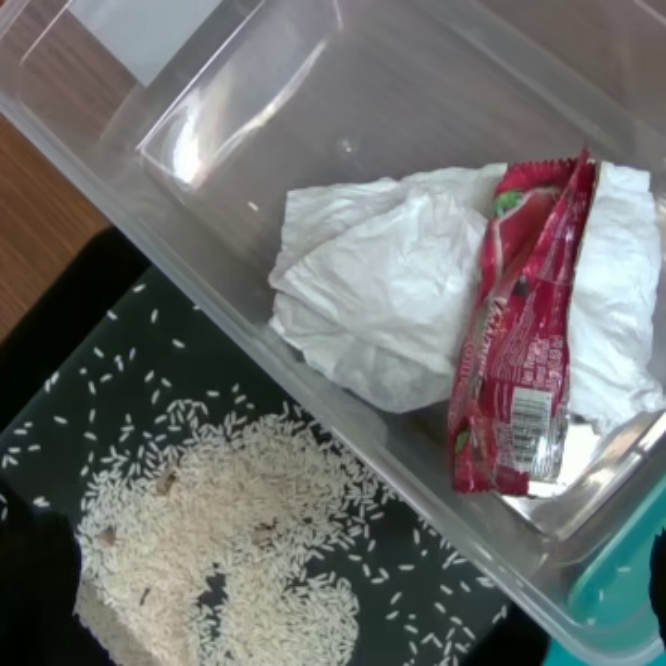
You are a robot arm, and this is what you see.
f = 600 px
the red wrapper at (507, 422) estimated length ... 12.5 cm
